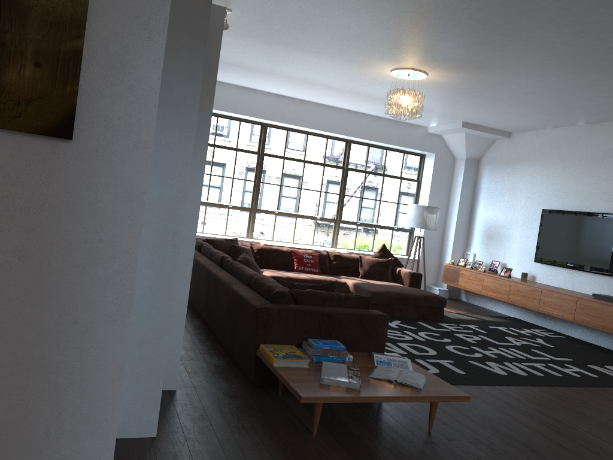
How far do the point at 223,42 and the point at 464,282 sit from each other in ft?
18.0

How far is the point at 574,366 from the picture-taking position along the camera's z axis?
5.55 meters

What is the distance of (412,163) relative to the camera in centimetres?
990

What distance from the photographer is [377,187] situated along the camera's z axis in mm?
9634

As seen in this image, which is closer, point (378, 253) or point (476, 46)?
point (476, 46)

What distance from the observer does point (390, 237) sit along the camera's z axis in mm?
9860

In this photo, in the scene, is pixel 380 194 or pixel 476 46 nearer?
pixel 476 46

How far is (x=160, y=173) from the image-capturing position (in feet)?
8.51

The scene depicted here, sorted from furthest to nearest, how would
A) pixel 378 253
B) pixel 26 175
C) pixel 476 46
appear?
pixel 378 253 → pixel 476 46 → pixel 26 175

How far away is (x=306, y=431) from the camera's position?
3015mm

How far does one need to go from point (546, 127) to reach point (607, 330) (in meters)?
3.28

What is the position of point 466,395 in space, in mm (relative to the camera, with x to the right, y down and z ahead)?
(960, 996, 3193)

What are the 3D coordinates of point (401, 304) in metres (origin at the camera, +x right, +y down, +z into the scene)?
(1.22, 0.96, 6.85)

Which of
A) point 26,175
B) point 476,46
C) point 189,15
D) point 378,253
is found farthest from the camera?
point 378,253

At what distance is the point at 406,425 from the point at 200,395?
1300 millimetres

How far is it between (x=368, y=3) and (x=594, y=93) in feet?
10.6

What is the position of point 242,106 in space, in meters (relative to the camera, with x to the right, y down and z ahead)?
(-0.99, -1.91, 8.26)

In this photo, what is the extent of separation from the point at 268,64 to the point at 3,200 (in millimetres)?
5832

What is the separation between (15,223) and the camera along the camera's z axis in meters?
1.25

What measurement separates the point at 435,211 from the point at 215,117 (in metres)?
3.95

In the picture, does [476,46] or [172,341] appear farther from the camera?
[476,46]

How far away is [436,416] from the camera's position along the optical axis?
354cm

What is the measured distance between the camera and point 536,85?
6.03 metres
